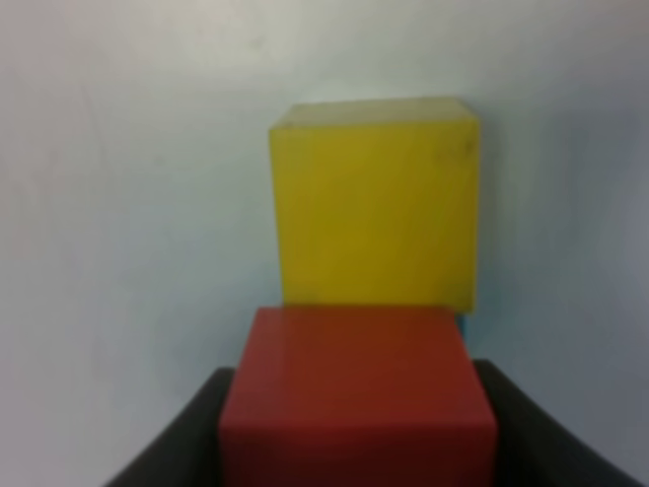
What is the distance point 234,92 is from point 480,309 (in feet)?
0.288

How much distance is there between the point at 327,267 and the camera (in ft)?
0.422

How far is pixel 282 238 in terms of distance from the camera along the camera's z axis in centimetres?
12.7

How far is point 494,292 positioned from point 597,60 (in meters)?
0.063

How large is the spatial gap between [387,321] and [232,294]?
58 mm

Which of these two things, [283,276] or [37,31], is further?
[37,31]

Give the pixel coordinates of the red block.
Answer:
(357, 401)

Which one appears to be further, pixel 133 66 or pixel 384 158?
pixel 133 66

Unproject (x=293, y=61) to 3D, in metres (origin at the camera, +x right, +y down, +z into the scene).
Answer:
(-0.007, -0.046, 0.152)

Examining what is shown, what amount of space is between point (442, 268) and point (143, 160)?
85mm

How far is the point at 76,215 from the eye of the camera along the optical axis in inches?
6.60

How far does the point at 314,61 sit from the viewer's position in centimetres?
15.2

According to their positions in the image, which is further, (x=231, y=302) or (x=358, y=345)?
(x=231, y=302)

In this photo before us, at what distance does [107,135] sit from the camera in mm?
160

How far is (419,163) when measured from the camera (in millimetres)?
120

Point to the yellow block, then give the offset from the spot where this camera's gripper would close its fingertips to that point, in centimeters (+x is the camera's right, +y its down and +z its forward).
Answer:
(374,203), offset (0.6, -4.0, 0.4)

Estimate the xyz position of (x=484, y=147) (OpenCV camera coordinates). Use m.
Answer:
(0.041, -0.025, 0.156)

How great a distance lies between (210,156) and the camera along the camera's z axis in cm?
16.1

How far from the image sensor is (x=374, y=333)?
4.96 inches
